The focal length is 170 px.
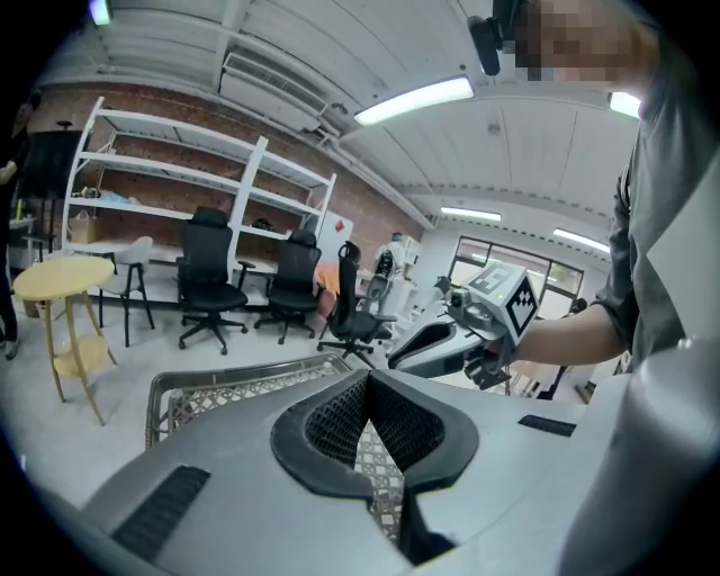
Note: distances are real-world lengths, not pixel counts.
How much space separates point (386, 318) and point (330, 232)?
1543 mm

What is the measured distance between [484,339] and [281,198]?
217.1 cm

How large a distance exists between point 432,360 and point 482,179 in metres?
3.242

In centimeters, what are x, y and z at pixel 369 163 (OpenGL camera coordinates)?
(11.1, 244.2, -291.7)

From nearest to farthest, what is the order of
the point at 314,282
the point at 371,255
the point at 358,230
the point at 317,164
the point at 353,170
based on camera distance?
the point at 314,282, the point at 317,164, the point at 353,170, the point at 358,230, the point at 371,255

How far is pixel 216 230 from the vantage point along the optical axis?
1285mm

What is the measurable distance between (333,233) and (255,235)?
1128mm

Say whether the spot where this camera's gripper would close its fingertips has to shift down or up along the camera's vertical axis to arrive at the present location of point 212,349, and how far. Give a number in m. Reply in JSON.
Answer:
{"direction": "down", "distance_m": 0.469}

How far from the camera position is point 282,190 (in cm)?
218.2

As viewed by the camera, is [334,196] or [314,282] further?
[334,196]

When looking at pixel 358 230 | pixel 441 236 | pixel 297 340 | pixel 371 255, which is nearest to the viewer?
pixel 297 340

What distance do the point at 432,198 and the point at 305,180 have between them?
113.48 inches

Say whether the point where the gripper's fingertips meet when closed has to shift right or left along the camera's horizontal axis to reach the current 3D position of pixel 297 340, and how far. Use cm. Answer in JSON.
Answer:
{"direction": "left", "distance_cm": 72.7}

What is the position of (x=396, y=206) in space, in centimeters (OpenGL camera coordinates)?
(80.3, 200.6, -392.5)

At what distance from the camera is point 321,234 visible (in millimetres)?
2244

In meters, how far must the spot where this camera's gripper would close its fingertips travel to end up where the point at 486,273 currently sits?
0.190

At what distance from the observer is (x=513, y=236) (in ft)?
11.038

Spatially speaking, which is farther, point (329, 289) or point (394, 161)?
point (394, 161)

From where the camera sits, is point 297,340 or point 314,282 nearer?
point 297,340

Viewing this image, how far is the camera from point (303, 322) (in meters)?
2.059

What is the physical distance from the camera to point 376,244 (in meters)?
3.852

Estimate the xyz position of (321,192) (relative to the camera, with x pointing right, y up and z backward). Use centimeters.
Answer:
(-64.5, 143.6, -234.3)

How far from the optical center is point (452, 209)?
293.3 cm

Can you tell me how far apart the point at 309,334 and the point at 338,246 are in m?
1.324

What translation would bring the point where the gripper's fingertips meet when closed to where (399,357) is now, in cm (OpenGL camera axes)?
(3.6, -3.2, -8.7)

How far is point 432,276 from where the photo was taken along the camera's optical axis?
4.870 metres

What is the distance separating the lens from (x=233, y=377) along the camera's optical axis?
38.7cm
